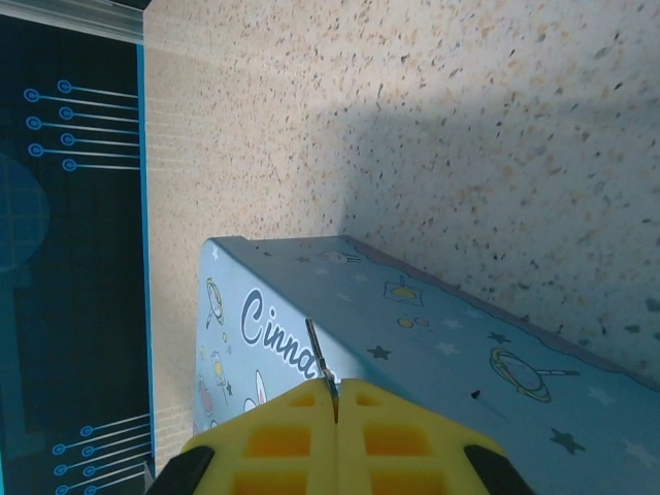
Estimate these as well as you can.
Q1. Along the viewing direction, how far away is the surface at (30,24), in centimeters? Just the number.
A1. 53.8

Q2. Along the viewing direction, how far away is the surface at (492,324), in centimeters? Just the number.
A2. 13.2

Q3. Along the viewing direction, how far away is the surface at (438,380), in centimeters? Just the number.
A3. 9.4

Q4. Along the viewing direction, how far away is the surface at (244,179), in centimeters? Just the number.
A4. 31.7

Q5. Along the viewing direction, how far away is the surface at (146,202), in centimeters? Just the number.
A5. 63.1

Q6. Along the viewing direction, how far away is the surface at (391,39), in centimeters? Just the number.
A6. 18.4

